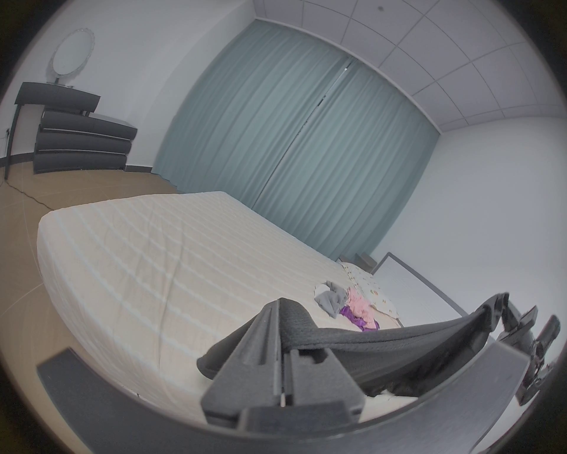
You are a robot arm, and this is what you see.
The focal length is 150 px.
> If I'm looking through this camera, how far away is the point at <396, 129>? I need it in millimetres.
Estimated at 1488 mm.
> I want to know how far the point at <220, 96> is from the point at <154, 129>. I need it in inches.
Straight line: 38.0 in.
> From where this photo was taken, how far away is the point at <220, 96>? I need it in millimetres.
Estimated at 1491 mm.
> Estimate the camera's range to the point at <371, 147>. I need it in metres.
Maybe 1.581 m.
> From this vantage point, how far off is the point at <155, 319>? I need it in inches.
The depth is 9.8 in.
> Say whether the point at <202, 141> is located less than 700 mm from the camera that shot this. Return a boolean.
false
